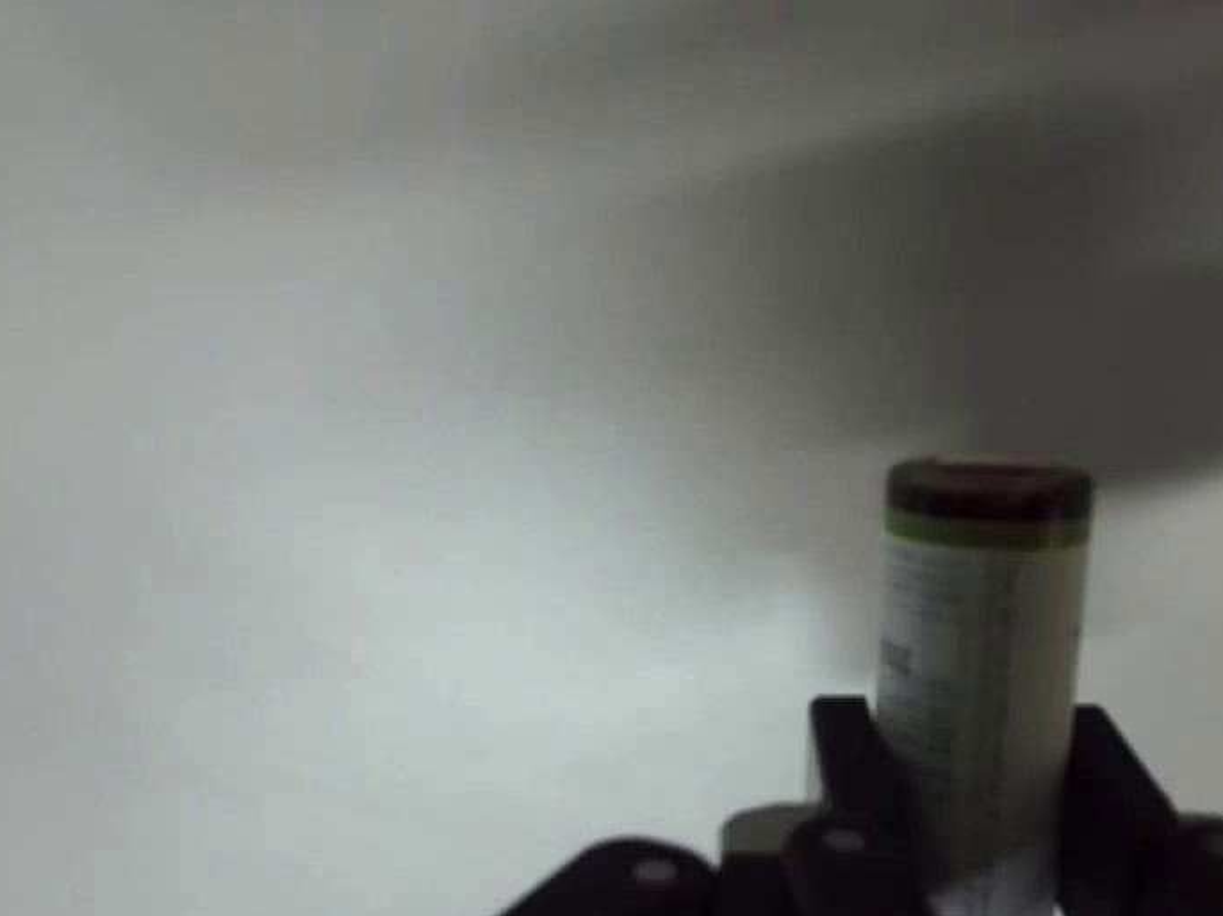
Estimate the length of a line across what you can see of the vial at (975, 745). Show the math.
Physical span ≈ 2.2 cm
Edges: (884, 738), (1066, 752)
Apparent span = √((1066 - 884)² + (752 - 738)²) = 183 px
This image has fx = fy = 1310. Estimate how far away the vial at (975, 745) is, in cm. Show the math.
Depth = focal length · physical span / apparent span = 1310 · 2.2 / 183 = 15.7 cm
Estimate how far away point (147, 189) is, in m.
0.22
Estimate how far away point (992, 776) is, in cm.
15.5
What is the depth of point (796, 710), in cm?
24.8
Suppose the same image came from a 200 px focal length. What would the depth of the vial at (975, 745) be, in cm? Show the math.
Depth = focal length · physical span / apparent span = 200 · 2.2 / 183 = 2.4 cm
